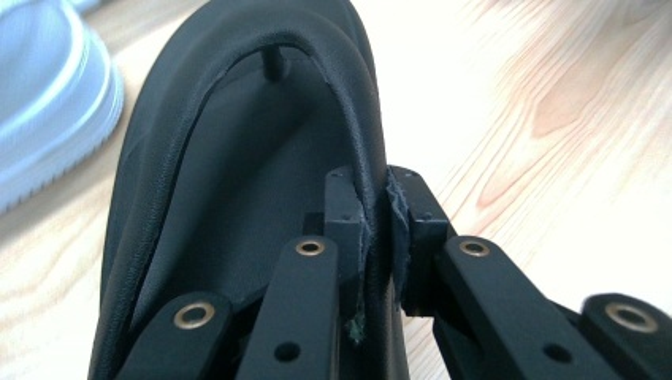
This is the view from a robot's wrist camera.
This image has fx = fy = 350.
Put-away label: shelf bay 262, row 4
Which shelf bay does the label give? Bay 262
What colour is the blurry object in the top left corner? It is a pale blue.
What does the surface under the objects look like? Light wood grain
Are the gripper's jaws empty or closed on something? Closed on something
Give me the depth of pixel column 534, row 184. In millimeters, please. No need to be exact. Format: JSON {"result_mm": 182}
